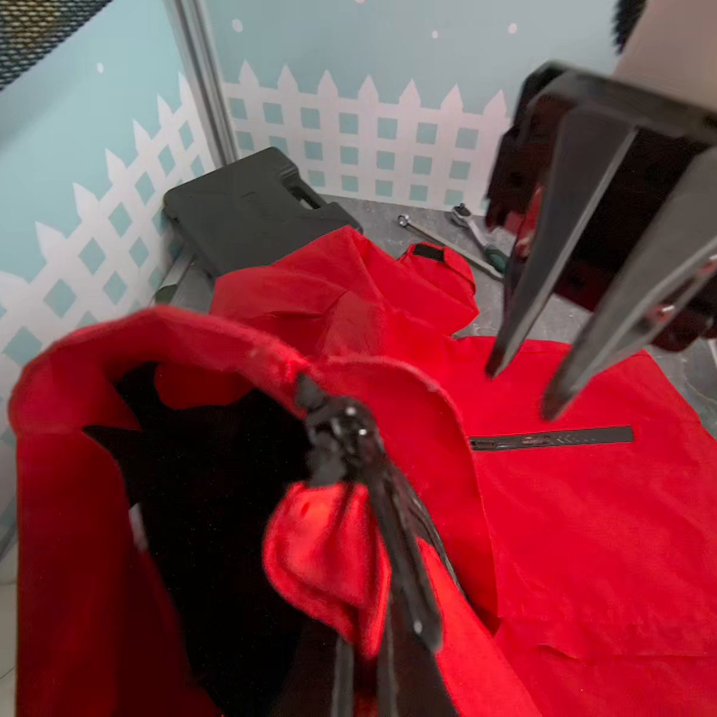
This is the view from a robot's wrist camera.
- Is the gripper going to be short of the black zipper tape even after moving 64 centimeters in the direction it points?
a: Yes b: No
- b
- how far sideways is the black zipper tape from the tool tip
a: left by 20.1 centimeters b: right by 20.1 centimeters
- b
